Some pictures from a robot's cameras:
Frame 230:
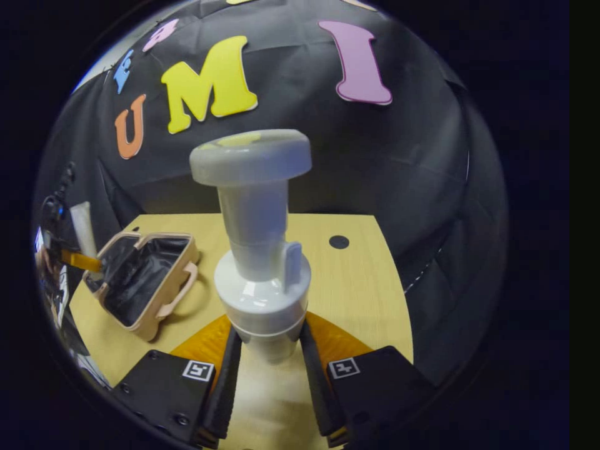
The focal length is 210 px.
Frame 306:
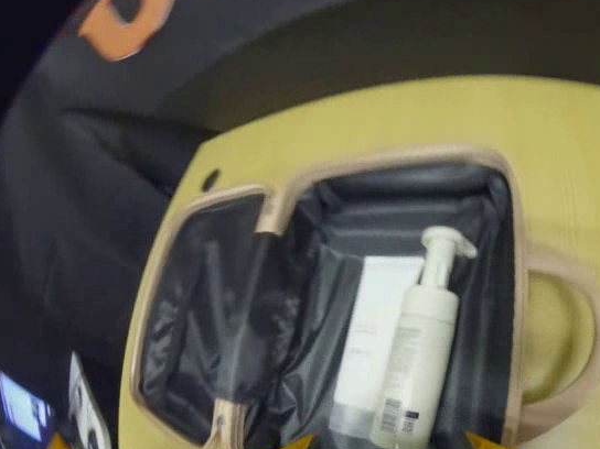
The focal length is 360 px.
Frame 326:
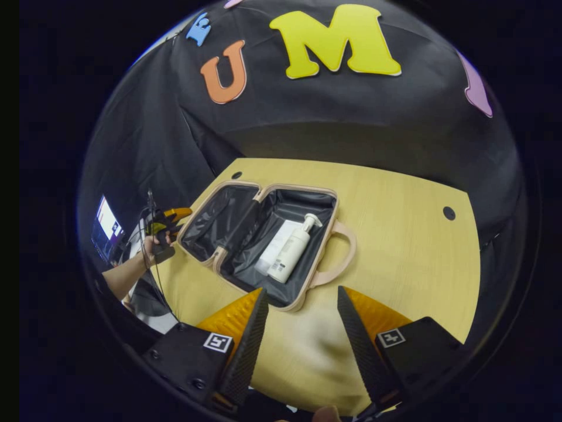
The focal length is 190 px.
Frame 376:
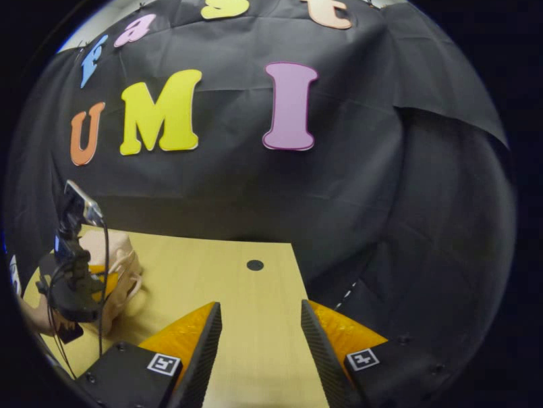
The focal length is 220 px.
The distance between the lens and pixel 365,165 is 31 inches.
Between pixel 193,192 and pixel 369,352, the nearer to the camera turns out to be pixel 369,352.
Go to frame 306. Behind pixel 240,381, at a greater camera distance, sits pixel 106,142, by 10 inches.
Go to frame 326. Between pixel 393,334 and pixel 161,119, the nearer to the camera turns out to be pixel 393,334.
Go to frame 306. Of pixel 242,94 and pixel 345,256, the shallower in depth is pixel 345,256.
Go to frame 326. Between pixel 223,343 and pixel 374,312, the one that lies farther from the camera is pixel 374,312.
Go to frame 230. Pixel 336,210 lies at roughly 29 inches from the camera.
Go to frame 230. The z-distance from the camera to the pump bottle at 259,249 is 3 inches.
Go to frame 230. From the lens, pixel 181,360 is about 2 inches away.
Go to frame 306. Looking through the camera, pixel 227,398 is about 11 inches away.
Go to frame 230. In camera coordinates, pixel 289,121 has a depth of 22 inches.
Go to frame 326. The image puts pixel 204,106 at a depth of 21 inches.
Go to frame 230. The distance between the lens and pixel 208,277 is 18 inches.
